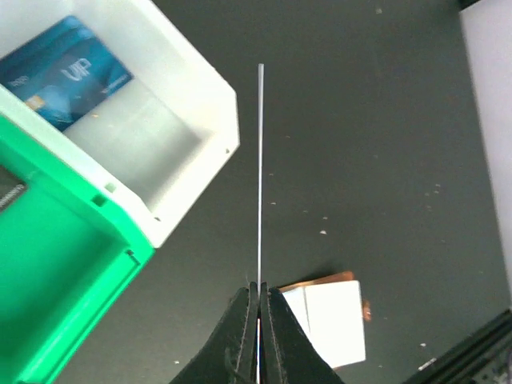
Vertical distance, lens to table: 11.1 inches
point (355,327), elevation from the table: 1.2 inches
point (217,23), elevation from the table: 0.0 inches
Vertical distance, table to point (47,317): 0.8 inches
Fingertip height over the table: 7.8 inches
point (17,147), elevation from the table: 3.2 inches
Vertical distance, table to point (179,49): 3.0 inches
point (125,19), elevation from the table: 2.2 inches
